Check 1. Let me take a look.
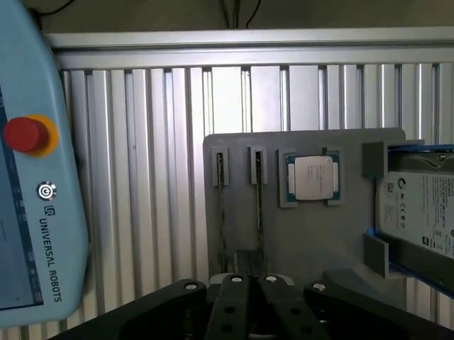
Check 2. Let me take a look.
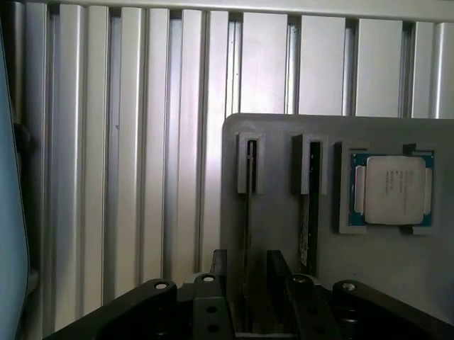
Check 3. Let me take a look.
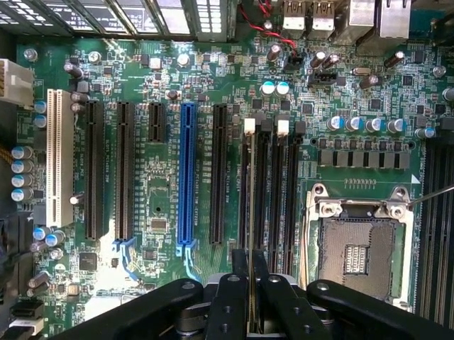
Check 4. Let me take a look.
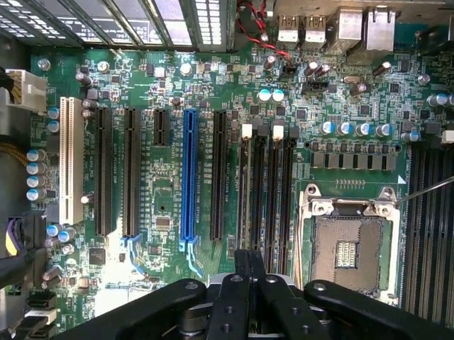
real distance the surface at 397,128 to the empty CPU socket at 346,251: 9.7 centimeters.
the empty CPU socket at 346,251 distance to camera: 20.3 centimeters.
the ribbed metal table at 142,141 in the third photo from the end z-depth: 18.8 centimeters.
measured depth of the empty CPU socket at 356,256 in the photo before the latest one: 18.9 centimeters.
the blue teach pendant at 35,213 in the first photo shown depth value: 24.8 centimeters.
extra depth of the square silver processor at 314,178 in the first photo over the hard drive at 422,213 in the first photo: 5.3 centimeters.
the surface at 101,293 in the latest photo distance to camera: 20.3 centimeters.
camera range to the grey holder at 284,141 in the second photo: 18.3 centimeters.
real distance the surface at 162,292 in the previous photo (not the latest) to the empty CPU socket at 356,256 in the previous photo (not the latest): 14.5 centimeters.
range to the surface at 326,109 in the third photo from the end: 18.9 centimeters.
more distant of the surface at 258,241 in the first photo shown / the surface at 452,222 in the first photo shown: The surface at 258,241 in the first photo shown.
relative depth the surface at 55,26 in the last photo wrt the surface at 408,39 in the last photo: -2.6 centimeters.
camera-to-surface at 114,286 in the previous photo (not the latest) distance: 19.0 centimeters.
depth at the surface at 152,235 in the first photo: 28.9 centimeters.
